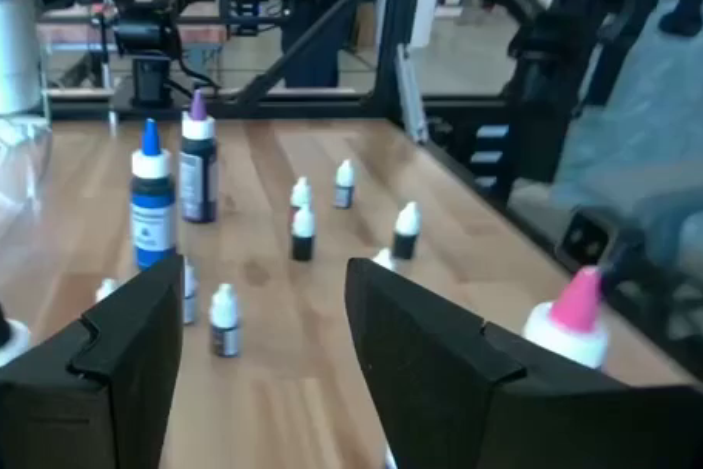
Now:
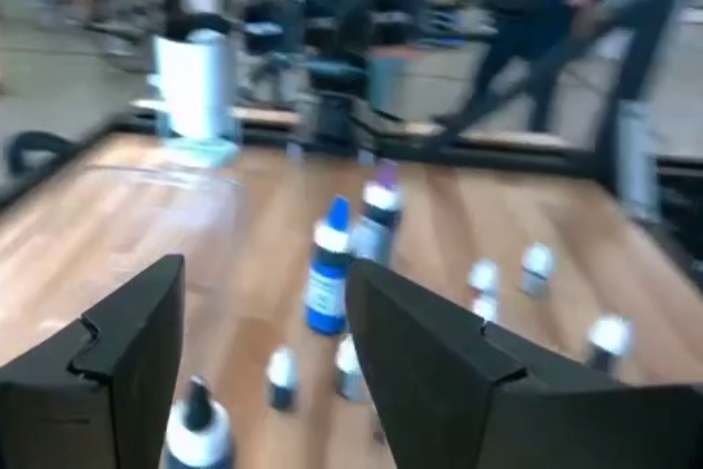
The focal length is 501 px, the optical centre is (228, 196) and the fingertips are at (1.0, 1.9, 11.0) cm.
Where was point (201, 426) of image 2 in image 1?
out of view
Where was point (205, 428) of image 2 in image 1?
[0, 348]
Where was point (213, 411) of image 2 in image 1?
[13, 331]
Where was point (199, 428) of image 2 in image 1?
out of view
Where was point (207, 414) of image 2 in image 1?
[3, 334]
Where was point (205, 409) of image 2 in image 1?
[0, 328]
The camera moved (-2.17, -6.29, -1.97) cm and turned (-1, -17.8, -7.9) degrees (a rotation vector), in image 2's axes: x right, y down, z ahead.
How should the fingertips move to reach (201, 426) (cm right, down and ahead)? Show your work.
Match in image 1: out of view, so can't triangulate
Depth ≈ 23.1 cm
Right of the camera = (x − centre x) × depth ÷ focal length = (201 − 228) × 23.1 ÷ 501 = -1.2 cm
Down from the camera = (y − centre y) × depth ÷ focal length = (426 − 196) × 23.1 ÷ 501 = 10.6 cm
Offset = (right, down, depth) − fingertips = (-1.2, 10.6, 23.1) − (1.0, 1.9, 11.0) = (-2.2, 8.7, 12.1) cm
Would closing now pinch that exact spot? no
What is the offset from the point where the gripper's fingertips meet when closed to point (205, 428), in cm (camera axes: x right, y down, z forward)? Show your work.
Match in image 1: (0, 348)
Lens distortion: small
With the camera's turn undone = (0, 348) rotated by (1, 17.8, 7.9) degrees = (154, 306)
Parallax in y = 306 − 428 = -122 px
Pixels from centre = 306 − 196 = 110 px
Depth = (focal length × move down − pixels from centre × move ahead) ÷ parallax = (501 × (-6.29) − 110 × (-1.97)) ÷ (-122) = (-3151.29 − (-216.7)) ÷ (-122) = -2934.59 ÷ (-122) = 24.1 cm
Right of the camera = (x − centre x) × depth ÷ focal length = (205 − 228) × 24.1 ÷ 501 = -1.1 cm
Down from the camera = (y − centre y) × depth ÷ focal length = (428 − 196) × 24.1 ÷ 501 = 11.2 cm
Offset = (right, down, depth) − fingertips = (-1.1, 11.2, 24.1) − (1.0, 1.9, 11.0) = (-2.1, 9.3, 13.1) cm
Would closing now pinch that exact spot? no
